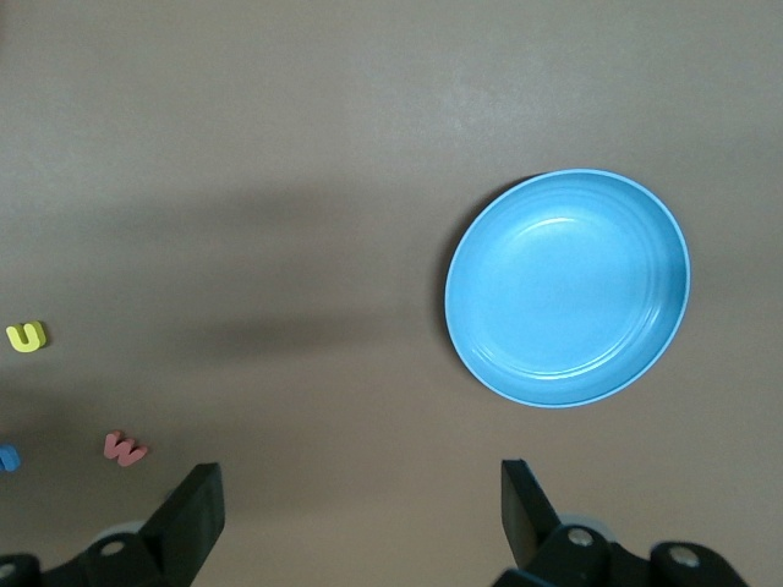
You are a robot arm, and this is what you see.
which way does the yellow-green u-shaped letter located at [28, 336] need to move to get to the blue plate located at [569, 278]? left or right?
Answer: right
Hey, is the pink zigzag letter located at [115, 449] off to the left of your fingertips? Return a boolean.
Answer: True
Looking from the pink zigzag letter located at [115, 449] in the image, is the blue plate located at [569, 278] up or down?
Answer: up
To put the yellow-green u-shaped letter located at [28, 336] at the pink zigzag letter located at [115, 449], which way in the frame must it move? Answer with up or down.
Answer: down
